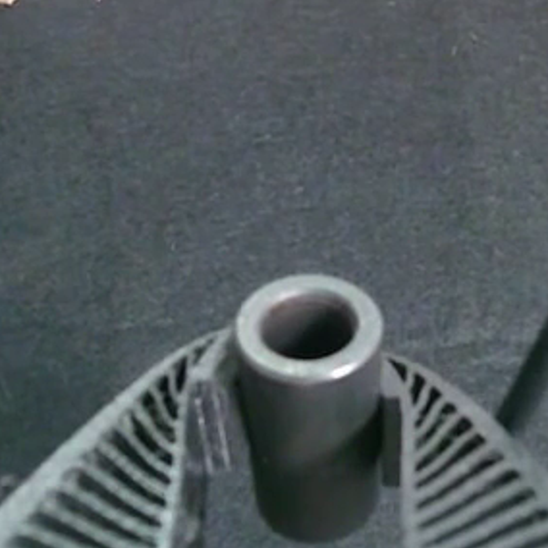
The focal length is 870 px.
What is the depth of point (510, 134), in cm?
28.3
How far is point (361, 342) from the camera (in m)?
0.11
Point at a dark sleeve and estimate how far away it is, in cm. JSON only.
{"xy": [309, 442], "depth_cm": 11.8}
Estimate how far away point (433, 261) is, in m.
0.25
